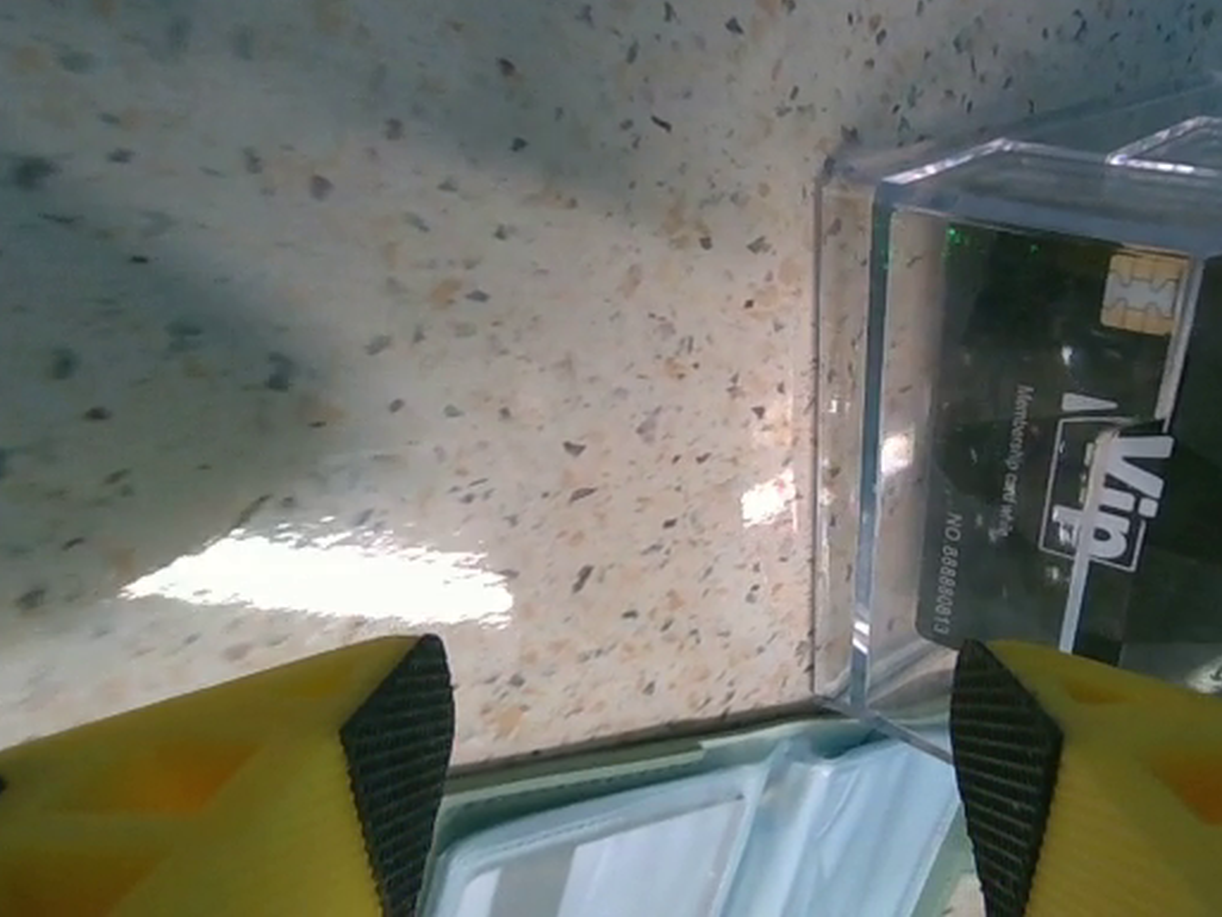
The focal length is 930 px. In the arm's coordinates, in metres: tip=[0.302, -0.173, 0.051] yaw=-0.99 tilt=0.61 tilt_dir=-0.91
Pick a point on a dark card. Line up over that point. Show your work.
Dark card: at (1118, 465)
Spot straight below the gripper: (528, 499)
Error right in the image ≈ 0.068 m
Error up in the image ≈ 0.003 m
Image right, in the arm's axes = (cos(yaw), sin(yaw)) = (cos(-0.99), sin(-0.99)) = (0.549, -0.836)
Image up, in the arm's axes = (-sin(yaw), cos(yaw)) = (0.836, 0.549)
Move = error right × image right + error up × image up = 0.068 × (0.549, -0.836) + 0.003 × (0.836, 0.549) = (0.040, -0.055) m
New position = tip + move = (0.302, -0.173) + (0.040, -0.055) = (0.342, -0.228) m
Length of the move = √(0.040² + (-0.055)²) = 0.068 m
Lined up before the move (within 0.02 m)? 0.068 ≥ 0.02, so no
